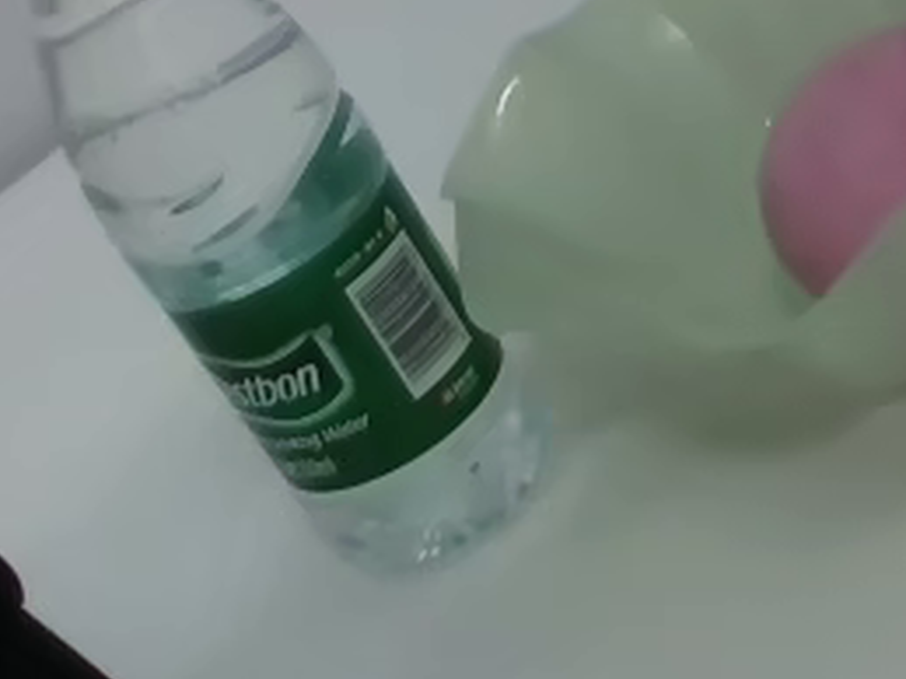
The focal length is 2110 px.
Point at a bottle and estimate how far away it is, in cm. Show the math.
Position in the image: (236, 180)
Opposite edges: (127, 257), (354, 112)
Size in the image = √((354 − 127)² + (257 − 112)²) = 269 px
Real size ≈ 5.6 cm
Distance from the camera = focal length × real size ÷ size in the image = 2110 × 5.6 ÷ 269 = 43.9 cm
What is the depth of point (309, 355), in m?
0.45
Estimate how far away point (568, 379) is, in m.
0.52
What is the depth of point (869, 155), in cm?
42.0
